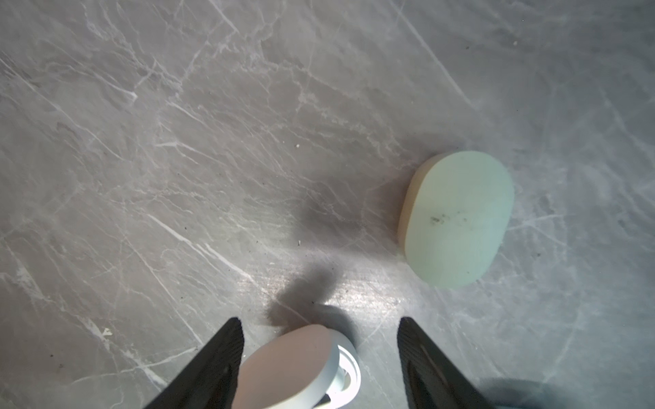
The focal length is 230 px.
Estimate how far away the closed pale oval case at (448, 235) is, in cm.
9.6
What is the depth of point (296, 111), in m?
0.125
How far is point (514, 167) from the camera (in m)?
0.118
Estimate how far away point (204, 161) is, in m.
0.135
